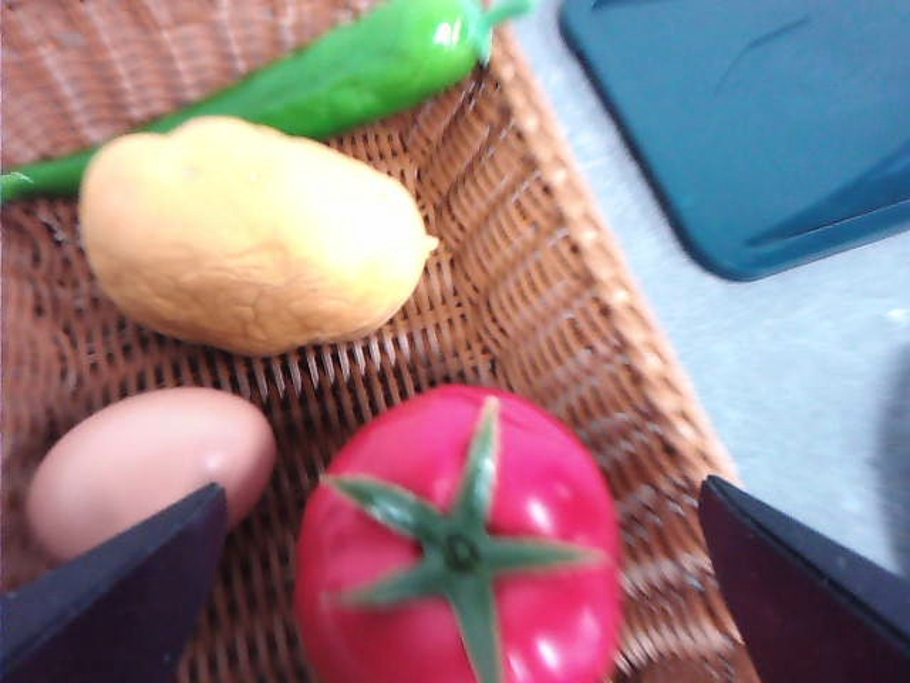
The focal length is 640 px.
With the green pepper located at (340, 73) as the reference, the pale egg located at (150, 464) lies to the left in the picture.
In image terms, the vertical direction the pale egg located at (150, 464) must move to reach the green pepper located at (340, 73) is up.
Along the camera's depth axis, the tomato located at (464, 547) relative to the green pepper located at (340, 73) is closer.
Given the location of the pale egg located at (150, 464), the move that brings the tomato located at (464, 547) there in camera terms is 3.1 inches left, 0.5 inches up and 1.1 inches forward.
